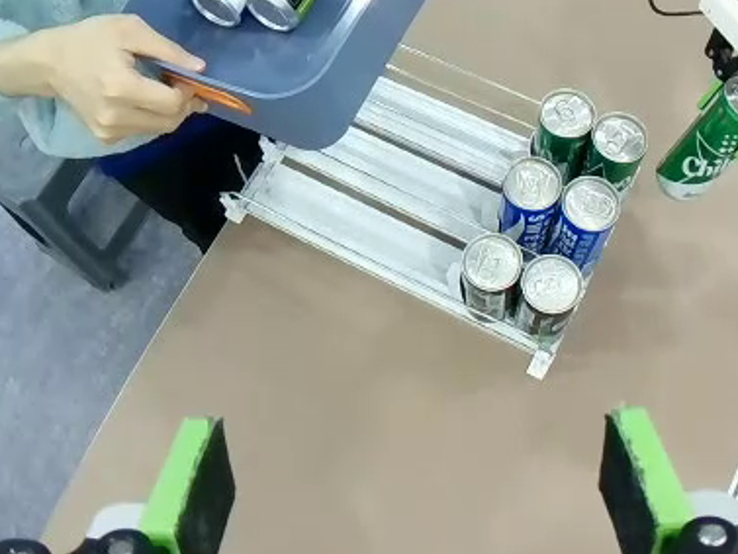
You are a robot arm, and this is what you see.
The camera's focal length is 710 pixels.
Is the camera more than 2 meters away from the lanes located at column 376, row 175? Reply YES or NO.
NO
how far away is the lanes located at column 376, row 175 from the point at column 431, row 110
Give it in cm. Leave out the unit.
9.9
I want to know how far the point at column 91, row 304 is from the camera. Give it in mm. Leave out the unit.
1744
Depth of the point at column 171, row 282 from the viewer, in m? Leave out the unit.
1.739
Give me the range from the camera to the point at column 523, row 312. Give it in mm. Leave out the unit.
612
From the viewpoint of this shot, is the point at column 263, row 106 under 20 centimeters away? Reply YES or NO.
NO
